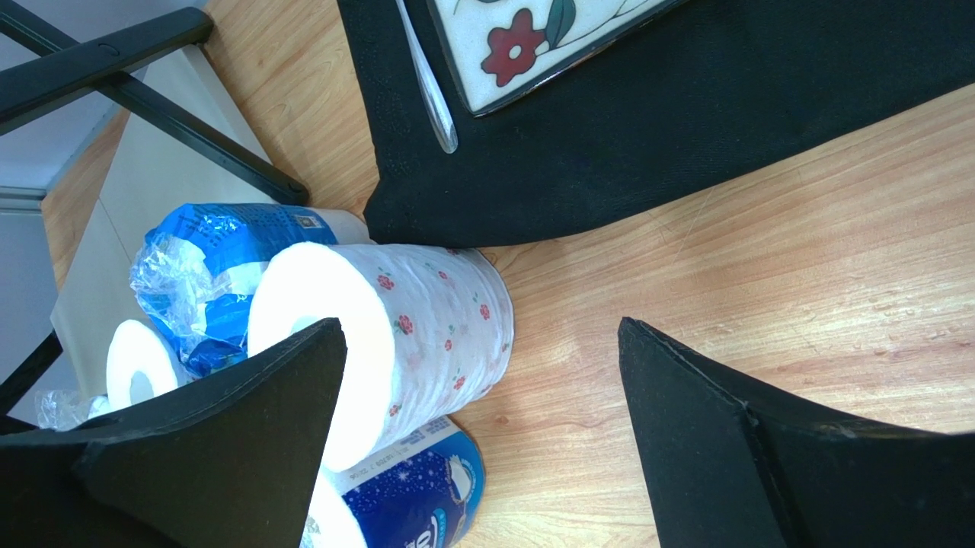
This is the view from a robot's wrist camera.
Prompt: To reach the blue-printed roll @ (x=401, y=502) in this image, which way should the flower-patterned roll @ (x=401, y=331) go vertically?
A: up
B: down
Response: B

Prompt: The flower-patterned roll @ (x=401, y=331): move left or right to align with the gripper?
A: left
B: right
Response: B

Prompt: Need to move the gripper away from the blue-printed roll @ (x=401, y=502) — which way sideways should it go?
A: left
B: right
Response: B

